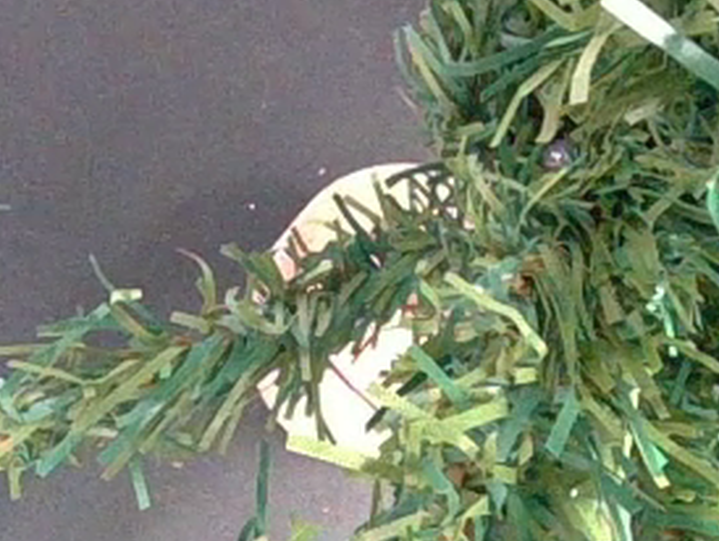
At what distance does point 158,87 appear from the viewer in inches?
14.65

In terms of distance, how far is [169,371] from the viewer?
17.5 cm

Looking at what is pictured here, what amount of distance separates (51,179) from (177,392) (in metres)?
0.200

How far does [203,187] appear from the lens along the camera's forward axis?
36.8cm

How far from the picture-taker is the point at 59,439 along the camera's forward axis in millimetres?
179

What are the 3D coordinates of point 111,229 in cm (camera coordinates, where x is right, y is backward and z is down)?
(-8.6, -35.5, -1.4)

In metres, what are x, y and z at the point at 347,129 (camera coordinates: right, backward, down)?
(-0.005, -0.390, -0.054)

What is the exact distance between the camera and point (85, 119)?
36.2 centimetres

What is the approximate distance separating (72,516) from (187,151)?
0.130m

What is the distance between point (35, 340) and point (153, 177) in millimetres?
69

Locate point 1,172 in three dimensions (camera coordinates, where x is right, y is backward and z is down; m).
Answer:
(-0.122, -0.349, -0.034)

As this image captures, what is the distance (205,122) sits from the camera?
1.229ft

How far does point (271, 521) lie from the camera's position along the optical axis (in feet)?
1.142

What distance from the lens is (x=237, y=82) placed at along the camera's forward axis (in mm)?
382

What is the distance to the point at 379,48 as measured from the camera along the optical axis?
1.319ft
